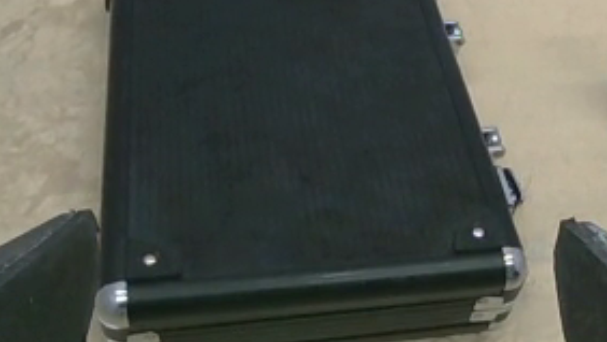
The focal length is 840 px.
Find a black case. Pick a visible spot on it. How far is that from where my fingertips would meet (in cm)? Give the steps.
Where the fingertips would meet: at (326, 236), depth ≈ 14.8 cm
Black case: at (298, 93), depth ≈ 47.0 cm
Ahead = object depth - fingertip depth = 47.0 - 14.8 = 32.2 cm
Right of the fingertips ≈ -3.4 cm
Down from the fingertips ≈ -2.7 cm
Total distance = √(ahead² + right² + down²) = √(32.2² + (-3.4)² + (-2.7)²) = 32.5 cm
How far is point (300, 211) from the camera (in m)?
0.41
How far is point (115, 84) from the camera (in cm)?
46.0
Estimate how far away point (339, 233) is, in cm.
40.8
